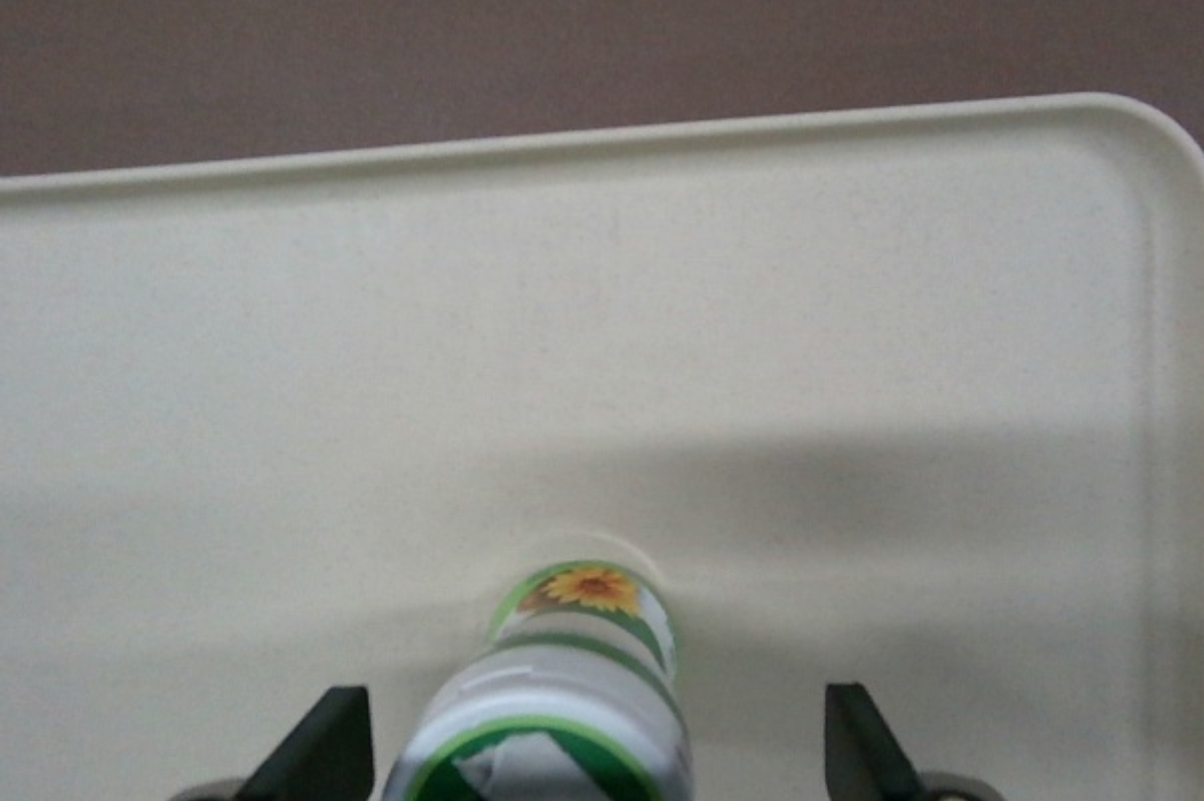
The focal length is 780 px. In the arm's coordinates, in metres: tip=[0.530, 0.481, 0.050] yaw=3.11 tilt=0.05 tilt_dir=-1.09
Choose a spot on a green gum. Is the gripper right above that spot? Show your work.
Green gum: pixel (551, 785)
Going straight down, the gripper lands at: (601, 690)
Offset right in the image ≈ -0.006 m
Offset up in the image ≈ -0.003 m
Image right, in the arm's axes = (cos(yaw), sin(yaw)) = (cos(3.11), sin(3.11)) = (-1.000, 0.032)
Image up, in the arm's axes = (-sin(yaw), cos(yaw)) = (-0.032, -1.000)
Move = offset right × image right + offset up × image up = -0.006 × (-1.000, 0.032) + (-0.003) × (-0.032, -1.000) = (0.006, 0.003) m
New position = tip + move = (0.530, 0.481) + (0.006, 0.003) = (0.536, 0.484) m
Length of the move = √(0.006² + 0.003²) = 0.007 m
Lined up (within 0.02 m)? 0.007 < 0.02, so yes
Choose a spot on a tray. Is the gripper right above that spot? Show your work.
Tray: pixel (902, 345)
Going straight down, the gripper lands at: (601, 690)
Offset right in the image ≈ 0.076 m
Offset up in the image ≈ 0.068 m
Image right, in the arm's axes = (cos(yaw), sin(yaw)) = (cos(3.11), sin(3.11)) = (-1.000, 0.032)
Image up, in the arm's axes = (-sin(yaw), cos(yaw)) = (-0.032, -1.000)
Move = offset right × image right + offset up × image up = 0.076 × (-1.000, 0.032) + 0.068 × (-0.032, -1.000) = (-0.078, -0.066) m
New position = tip + move = (0.530, 0.481) + (-0.078, -0.066) = (0.452, 0.415) m
Length of the move = √((-0.078)² + (-0.066)²) = 0.102 m
Lined up (within 0.02 m)? 0.102 ≥ 0.02, so no
